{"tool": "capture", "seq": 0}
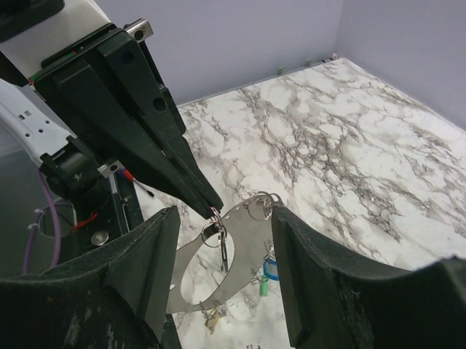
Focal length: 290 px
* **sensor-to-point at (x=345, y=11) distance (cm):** 83.4
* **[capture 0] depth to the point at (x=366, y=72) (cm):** 81.5
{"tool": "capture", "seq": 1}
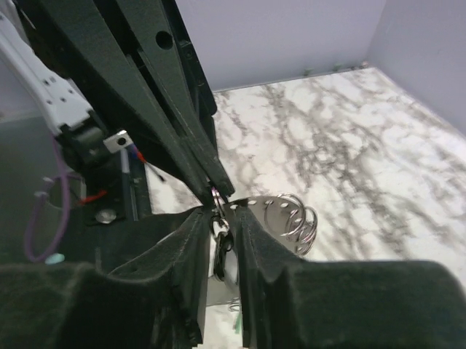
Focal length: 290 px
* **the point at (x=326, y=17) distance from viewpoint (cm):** 76.0
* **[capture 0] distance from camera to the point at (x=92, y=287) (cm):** 6.2
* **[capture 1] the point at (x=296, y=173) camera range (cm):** 57.4
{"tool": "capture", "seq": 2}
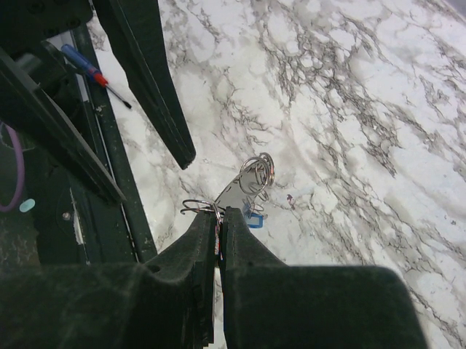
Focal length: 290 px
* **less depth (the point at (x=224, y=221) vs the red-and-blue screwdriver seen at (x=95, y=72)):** point at (x=224, y=221)
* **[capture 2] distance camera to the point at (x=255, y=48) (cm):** 54.2
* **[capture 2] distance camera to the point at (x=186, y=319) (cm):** 6.0
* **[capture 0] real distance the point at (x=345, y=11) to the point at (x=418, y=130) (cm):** 43.9
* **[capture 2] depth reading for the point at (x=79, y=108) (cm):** 48.2
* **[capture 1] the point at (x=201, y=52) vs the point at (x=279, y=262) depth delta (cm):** 64.8
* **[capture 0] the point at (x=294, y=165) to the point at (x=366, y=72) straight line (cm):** 43.5
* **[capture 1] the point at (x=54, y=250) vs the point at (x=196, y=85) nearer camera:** point at (x=196, y=85)
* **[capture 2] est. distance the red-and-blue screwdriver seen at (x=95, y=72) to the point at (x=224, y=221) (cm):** 49.8
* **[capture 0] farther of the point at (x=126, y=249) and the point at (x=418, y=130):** point at (x=418, y=130)
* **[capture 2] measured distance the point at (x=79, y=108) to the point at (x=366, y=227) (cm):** 49.8
